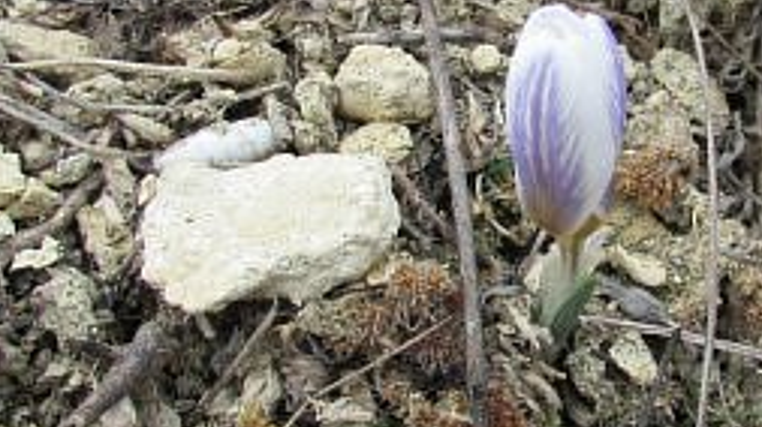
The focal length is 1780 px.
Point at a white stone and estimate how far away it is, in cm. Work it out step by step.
Pixel: (266, 230)
Edges: (143, 251), (399, 208)
Size in pixels = √((399 - 143)² + (251 - 208)²) = 260 px
Physical size ≈ 3.8 cm
Distance from the camera = focal length × physical size / size in pixels = 1780 × 3.8 / 260 = 26.0 cm
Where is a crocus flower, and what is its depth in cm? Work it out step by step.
Pixel: (564, 148)
Edges: (558, 347), (564, 7)
Size in pixels = √((564 - 558)² + (347 - 7)²) = 340 px
Physical size ≈ 4.7 cm
Distance from the camera = focal length × physical size / size in pixels = 1780 × 4.7 / 340 = 24.6 cm
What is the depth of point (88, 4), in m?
0.299
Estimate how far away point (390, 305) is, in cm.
25.7
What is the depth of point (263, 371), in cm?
25.7
